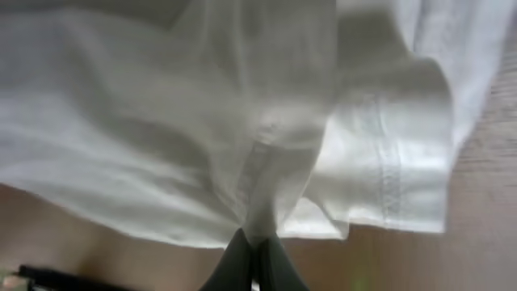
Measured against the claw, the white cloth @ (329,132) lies right.
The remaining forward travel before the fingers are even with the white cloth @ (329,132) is 1.2 in.
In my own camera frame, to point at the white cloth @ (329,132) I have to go up.
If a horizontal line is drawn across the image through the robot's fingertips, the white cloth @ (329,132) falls above it.
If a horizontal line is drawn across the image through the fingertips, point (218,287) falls below it.
